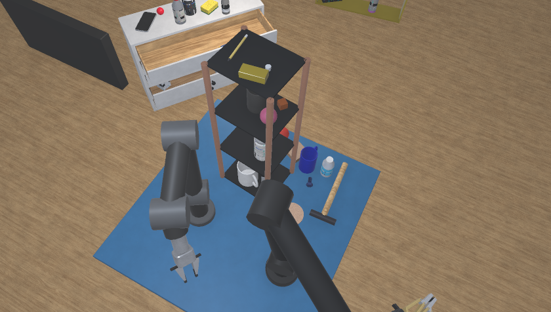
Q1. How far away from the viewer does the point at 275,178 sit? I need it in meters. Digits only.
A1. 1.73

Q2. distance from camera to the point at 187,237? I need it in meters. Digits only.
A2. 1.58

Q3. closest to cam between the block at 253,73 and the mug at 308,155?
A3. block

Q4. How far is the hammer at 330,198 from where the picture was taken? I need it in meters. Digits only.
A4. 1.67

